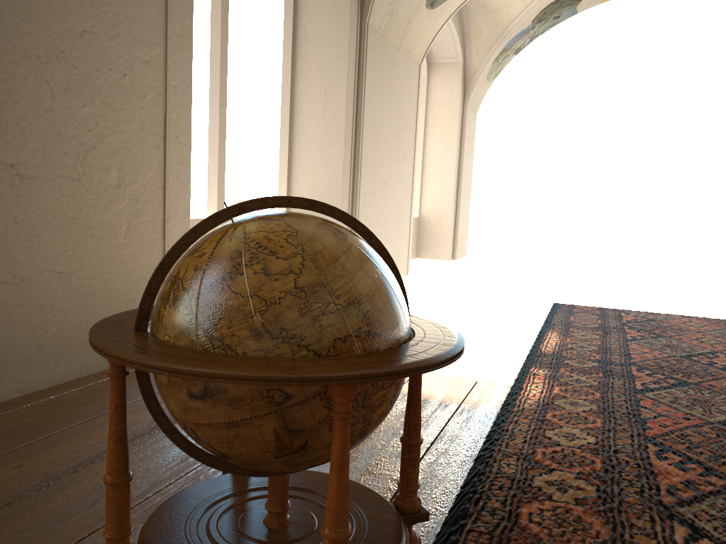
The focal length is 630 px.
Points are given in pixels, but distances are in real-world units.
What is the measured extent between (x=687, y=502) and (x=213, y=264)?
105 inches

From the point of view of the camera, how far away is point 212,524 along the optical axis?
230cm

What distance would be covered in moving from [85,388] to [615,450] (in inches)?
143

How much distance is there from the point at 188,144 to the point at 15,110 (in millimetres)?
1964

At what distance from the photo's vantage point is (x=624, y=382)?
5351 millimetres

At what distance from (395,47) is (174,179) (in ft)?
21.5

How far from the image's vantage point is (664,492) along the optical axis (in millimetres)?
3245

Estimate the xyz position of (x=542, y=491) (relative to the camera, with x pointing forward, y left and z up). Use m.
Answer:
(3.18, -0.91, -1.05)

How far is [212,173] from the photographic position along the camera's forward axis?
8056 mm

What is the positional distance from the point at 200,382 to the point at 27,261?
3041mm

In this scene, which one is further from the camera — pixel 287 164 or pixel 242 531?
pixel 287 164

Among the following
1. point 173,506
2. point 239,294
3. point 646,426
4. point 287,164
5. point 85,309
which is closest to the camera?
point 239,294

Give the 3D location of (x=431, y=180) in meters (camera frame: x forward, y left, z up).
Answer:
(17.08, -1.86, 2.82)

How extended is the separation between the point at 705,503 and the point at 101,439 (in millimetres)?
3271

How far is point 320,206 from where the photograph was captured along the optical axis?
223cm

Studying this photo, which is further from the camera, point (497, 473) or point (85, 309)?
point (85, 309)

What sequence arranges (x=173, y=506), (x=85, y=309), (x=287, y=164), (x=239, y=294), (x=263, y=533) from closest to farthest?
1. (x=239, y=294)
2. (x=263, y=533)
3. (x=173, y=506)
4. (x=85, y=309)
5. (x=287, y=164)

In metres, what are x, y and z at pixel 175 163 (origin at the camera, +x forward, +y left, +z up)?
(5.78, 1.73, 1.12)

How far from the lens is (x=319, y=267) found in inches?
74.8

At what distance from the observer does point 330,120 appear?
9.55 meters

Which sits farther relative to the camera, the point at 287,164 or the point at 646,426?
the point at 287,164

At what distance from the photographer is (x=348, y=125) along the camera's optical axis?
958 centimetres

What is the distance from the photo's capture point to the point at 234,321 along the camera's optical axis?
181 cm
